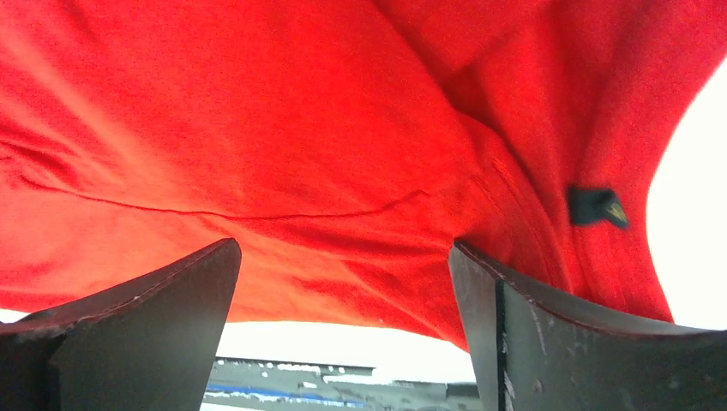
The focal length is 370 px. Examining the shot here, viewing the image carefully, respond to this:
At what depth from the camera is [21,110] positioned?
0.151 metres

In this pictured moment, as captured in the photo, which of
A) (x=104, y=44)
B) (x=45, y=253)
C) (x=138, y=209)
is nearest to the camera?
(x=104, y=44)

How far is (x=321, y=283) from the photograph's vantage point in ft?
0.633

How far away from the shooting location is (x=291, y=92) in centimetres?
12.1

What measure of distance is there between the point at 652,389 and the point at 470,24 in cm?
8.5

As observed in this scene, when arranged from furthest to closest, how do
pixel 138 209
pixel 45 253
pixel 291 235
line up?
pixel 45 253 > pixel 138 209 > pixel 291 235

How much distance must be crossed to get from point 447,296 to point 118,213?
17.2 cm

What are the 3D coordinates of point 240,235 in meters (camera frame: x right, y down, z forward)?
(-0.058, 0.015, 0.177)

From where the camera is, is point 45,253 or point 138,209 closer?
point 138,209

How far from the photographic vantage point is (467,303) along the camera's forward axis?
132mm

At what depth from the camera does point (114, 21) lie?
0.381 ft

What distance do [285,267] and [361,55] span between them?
0.120 meters

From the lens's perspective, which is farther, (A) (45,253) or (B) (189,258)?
(A) (45,253)

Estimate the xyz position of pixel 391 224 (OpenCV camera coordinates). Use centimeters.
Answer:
(1.3, 0.9, 14.7)

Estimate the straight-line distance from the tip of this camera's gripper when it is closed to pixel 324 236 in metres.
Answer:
0.015

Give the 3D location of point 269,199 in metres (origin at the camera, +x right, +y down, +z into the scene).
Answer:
(-0.038, -0.001, 0.157)

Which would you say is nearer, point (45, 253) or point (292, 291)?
point (292, 291)

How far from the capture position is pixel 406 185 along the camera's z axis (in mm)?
134

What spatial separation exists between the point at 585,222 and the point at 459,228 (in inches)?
1.64

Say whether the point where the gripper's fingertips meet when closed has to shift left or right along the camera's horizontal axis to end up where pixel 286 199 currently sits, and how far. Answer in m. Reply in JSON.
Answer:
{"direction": "left", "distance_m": 0.025}

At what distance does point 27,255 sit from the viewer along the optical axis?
235 millimetres

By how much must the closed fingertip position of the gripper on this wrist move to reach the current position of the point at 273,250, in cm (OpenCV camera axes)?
(-3.6, 0.5, 3.1)

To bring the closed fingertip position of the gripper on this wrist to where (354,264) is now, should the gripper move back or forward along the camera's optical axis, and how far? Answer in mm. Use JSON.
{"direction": "forward", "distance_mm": 21}

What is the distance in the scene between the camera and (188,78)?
0.411 feet

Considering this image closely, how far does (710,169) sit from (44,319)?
168 mm

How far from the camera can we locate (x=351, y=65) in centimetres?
11.0

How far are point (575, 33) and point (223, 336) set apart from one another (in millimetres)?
295
